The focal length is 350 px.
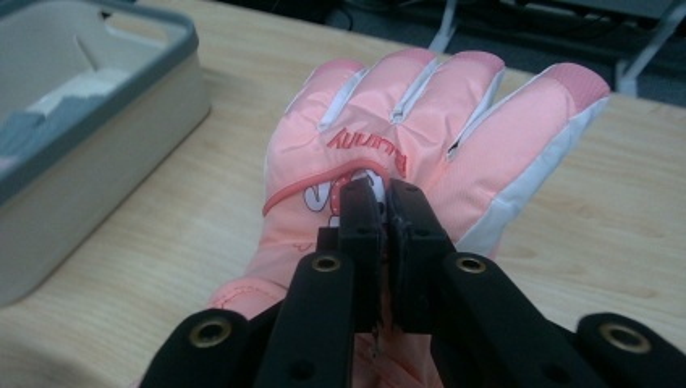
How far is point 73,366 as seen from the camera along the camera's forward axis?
0.218m

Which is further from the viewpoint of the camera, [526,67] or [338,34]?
[526,67]

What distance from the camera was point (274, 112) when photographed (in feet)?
1.198

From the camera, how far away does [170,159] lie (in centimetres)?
32.3

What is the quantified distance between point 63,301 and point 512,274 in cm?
32.1

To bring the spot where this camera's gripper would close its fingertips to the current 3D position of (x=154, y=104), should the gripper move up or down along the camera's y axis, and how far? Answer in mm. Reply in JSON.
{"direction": "up", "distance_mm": 81}

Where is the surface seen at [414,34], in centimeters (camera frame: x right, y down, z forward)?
(33.6, -73.3, 160.0)

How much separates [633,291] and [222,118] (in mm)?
380

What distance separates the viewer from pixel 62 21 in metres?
0.356

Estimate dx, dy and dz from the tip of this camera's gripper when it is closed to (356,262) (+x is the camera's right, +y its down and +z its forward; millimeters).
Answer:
(-6, 7, -34)

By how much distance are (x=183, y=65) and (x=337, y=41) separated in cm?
21.9

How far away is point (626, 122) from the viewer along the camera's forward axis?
1.199ft

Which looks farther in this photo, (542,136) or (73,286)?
(73,286)

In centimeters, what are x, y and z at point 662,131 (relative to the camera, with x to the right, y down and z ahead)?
(32.9, -6.5, 35.8)

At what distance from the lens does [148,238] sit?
274mm

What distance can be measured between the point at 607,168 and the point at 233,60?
41.4 cm

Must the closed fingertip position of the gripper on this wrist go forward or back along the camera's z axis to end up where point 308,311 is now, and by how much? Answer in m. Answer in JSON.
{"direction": "back", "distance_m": 0.053}

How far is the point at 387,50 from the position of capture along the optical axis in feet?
1.440

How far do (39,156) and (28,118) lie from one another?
14.8 centimetres

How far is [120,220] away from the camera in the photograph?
0.282 metres

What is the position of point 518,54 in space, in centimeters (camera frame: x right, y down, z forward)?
(77.9, -61.9, 153.4)

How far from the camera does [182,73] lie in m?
0.299

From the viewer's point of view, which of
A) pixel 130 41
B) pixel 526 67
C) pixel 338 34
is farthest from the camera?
pixel 526 67

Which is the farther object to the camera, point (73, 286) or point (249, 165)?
point (249, 165)

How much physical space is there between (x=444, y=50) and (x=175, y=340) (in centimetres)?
169.0

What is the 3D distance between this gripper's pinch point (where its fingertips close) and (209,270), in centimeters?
18.7

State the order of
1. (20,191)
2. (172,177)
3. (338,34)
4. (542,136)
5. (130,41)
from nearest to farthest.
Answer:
(542,136) < (20,191) < (172,177) < (130,41) < (338,34)
